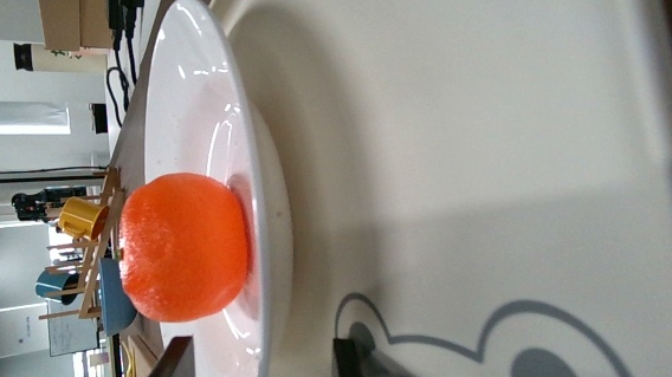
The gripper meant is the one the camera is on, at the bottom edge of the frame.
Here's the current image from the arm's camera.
How far sideways must you move the gripper to be aligned with the orange, in inches?
Looks like 1.4 inches left.

How far sideways must you move the gripper to be aligned with the plate at x=205, y=129, in inches?
Looks like 1.6 inches left.

Please estimate how far the orange lies ahead of the gripper tips along its pointing axis. (in inches)
It's 1.3 inches.

What forward distance along the tool axis separates the fingertips from the plate at x=205, y=129, in inches?
I'd say 4.4 inches.

Which way, up or down in the wrist camera picture, should the jaws move so they point straight at the plate at x=205, y=129?
Head up to aim at the plate at x=205, y=129.

